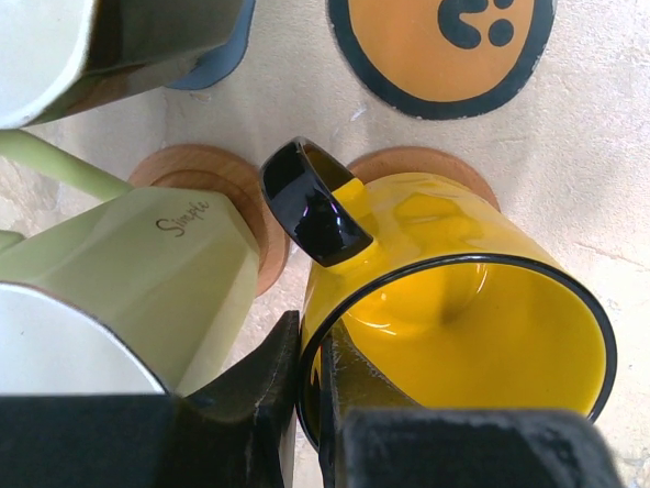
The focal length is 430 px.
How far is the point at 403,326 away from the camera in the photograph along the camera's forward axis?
18.9 centimetres

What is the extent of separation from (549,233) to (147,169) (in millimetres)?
199

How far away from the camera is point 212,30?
0.14 metres

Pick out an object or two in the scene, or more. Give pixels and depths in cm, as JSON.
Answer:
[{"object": "blue coaster", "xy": [220, 59], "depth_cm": 18.8}, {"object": "pale cream cup", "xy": [123, 270], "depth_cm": 12.5}, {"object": "yellow-orange cup", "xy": [463, 313], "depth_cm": 18.8}, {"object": "orange-brown coaster", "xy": [418, 162], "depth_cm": 19.2}]

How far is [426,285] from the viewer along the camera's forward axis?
7.25 inches

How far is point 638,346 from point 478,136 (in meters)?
0.15

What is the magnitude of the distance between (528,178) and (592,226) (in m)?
0.04

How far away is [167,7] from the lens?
0.10 m

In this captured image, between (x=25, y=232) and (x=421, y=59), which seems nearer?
(x=421, y=59)

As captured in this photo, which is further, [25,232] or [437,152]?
[25,232]

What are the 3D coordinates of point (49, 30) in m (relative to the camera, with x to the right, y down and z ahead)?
(-0.052, -0.040, 0.082)

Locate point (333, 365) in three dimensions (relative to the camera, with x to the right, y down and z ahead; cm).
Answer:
(0.2, 2.7, 9.5)

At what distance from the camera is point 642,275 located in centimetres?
20.3

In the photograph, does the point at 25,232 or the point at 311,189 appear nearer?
the point at 311,189

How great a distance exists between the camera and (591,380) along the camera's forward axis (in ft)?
0.41

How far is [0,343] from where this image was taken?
0.413 feet

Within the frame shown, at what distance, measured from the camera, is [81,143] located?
21.8 cm

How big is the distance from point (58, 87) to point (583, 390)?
157mm
